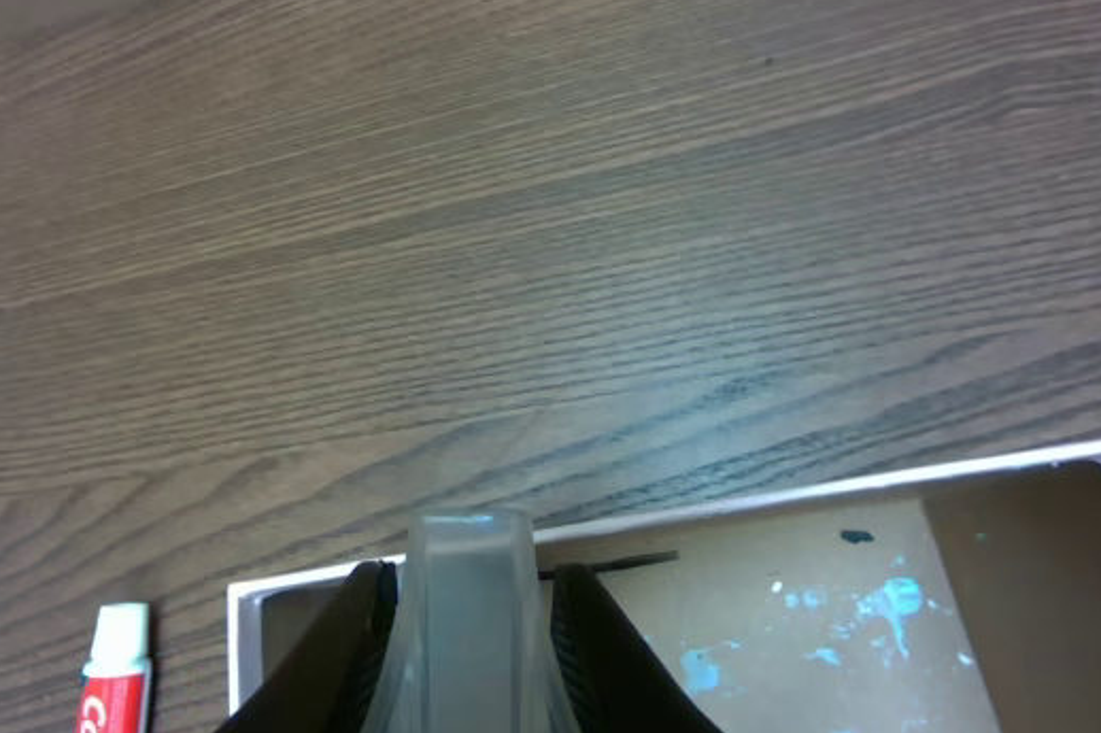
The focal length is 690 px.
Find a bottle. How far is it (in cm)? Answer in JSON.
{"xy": [115, 704], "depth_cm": 23.1}
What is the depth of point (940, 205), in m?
0.246
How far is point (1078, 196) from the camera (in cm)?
23.7
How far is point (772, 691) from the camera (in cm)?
21.2
